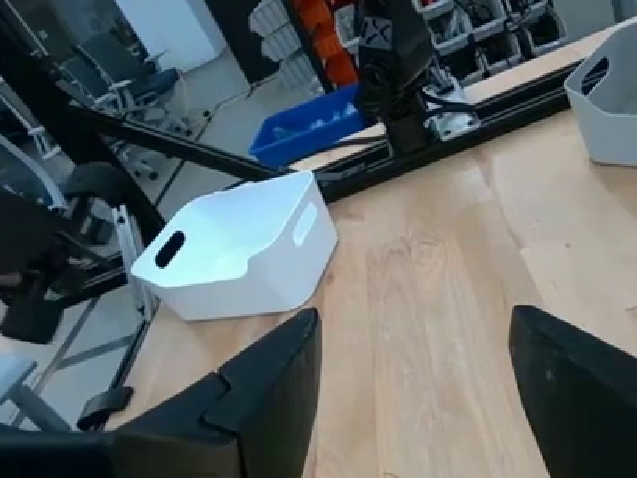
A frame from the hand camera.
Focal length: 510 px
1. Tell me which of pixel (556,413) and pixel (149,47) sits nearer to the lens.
Pixel (556,413).
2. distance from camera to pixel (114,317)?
8.5 ft.
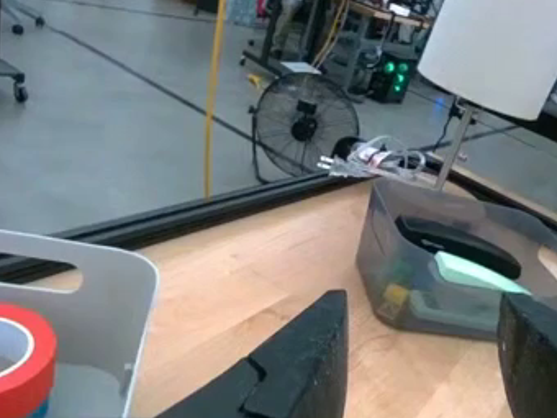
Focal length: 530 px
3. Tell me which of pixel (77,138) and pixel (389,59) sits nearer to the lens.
Pixel (77,138).
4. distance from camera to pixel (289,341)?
0.3 ft.
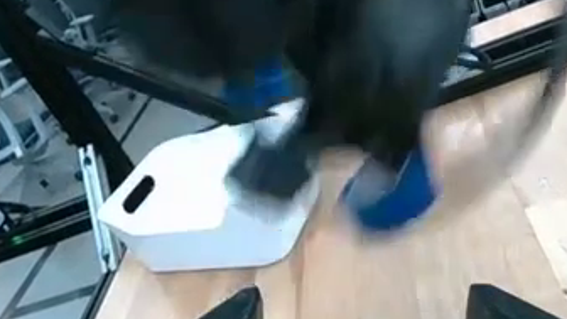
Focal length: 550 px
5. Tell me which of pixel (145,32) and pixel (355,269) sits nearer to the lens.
Pixel (145,32).
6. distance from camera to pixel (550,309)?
1.1 ft.
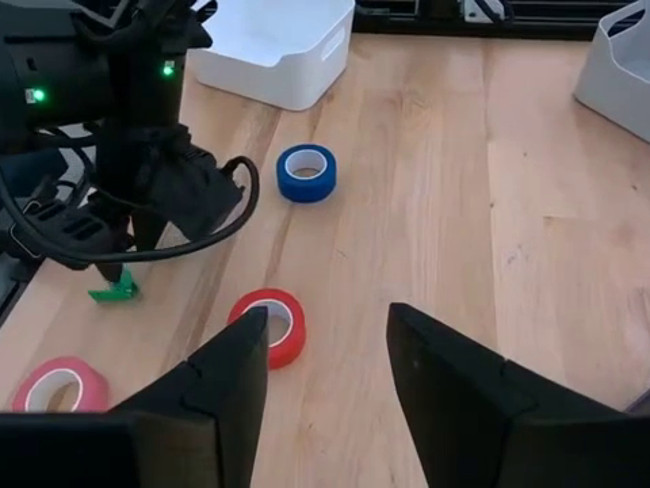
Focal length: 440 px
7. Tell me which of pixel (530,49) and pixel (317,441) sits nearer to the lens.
Pixel (317,441).
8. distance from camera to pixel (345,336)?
1.2 ft.
